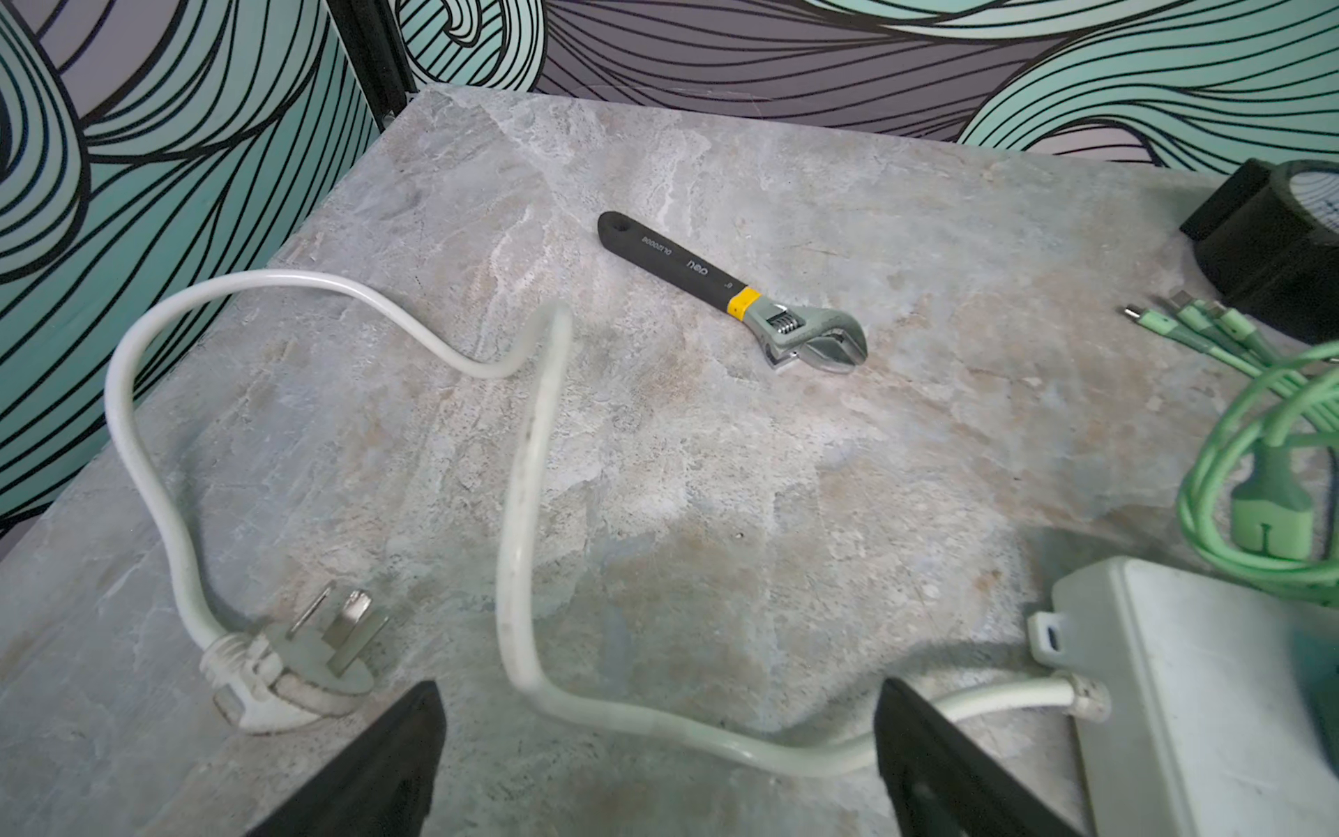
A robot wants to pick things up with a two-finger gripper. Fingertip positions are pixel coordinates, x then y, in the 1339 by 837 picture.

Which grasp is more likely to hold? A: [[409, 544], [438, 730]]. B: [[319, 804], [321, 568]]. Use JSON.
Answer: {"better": "B", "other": "slips"}

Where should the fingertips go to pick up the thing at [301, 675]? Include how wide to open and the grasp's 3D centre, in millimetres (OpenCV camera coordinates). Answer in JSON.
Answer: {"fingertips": [[302, 787], [316, 589]], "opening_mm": 52, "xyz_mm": [-104, 69, 139]}

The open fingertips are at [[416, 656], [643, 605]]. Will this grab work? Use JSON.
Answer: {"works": true}

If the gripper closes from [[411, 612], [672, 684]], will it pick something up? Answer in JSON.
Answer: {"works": true}

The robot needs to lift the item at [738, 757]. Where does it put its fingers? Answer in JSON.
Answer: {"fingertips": [[476, 500], [620, 585]]}

